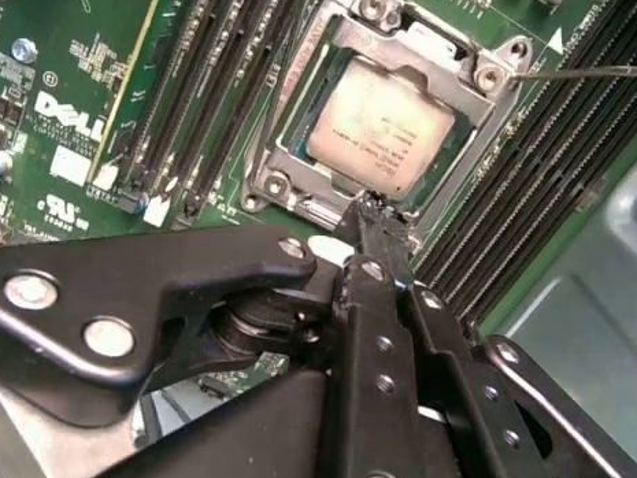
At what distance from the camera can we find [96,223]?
218mm

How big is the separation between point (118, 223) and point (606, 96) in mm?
189

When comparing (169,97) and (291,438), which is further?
(169,97)

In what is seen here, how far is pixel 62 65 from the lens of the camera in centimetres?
19.3

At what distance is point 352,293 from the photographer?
0.358ft

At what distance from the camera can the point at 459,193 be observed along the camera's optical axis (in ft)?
0.679

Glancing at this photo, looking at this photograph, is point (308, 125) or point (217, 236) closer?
point (217, 236)

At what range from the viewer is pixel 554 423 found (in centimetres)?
10.3

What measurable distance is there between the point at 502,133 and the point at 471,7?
45mm

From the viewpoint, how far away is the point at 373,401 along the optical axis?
7.7 centimetres

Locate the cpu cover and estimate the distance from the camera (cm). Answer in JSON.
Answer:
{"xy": [421, 25], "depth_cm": 17.6}

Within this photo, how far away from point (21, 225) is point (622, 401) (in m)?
0.226

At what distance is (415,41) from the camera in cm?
17.7

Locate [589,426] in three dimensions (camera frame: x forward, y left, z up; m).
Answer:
(0.104, -0.054, -0.037)

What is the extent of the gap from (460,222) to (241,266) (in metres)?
0.132

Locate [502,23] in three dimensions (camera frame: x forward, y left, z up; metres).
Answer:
(0.183, -0.062, 0.072)

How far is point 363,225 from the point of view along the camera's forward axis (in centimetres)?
15.3

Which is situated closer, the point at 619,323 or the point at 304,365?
the point at 304,365
